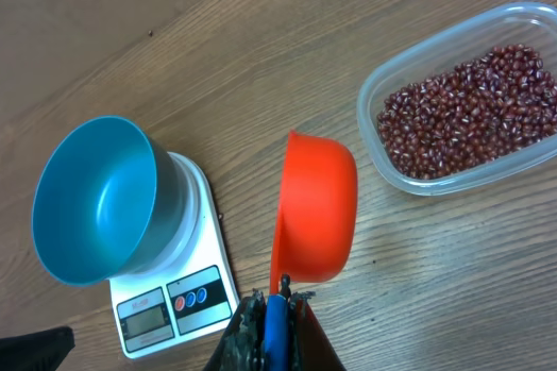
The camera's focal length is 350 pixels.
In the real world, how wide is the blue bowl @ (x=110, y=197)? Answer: Looks like 6.6 inches.
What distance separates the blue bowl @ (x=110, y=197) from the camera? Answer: Roughly 16.0 inches.
